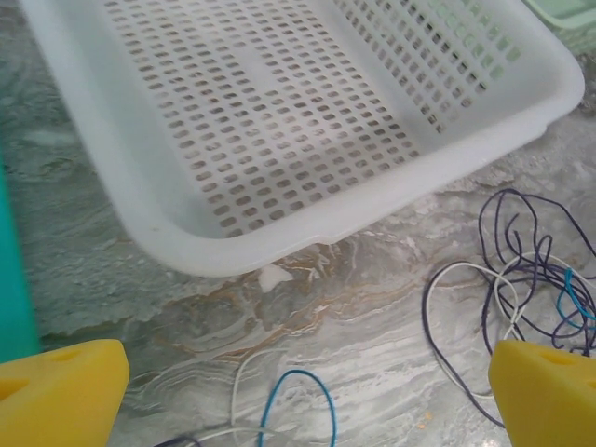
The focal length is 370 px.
Q: To back the gripper away from the white basket at pixel (253,129) along the image's horizontal axis, should it move left or right?
A: Right
Q: Relative to the photo, should the small white scrap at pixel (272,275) be pushed down or up so it arrives at the white basket at pixel (253,129)?
A: Up
Q: To get to the small white scrap, does the teal basket at pixel (570,19) need to travel up or down in the frame?
A: Down
Q: Which side of the image would the teal basket at pixel (570,19) move toward on its way to the white basket at pixel (253,129), the left or the right?
A: Left
Q: In this wrist-camera shot, is the small white scrap to the right or the left of the teal basket at pixel (570,19)?
A: Left
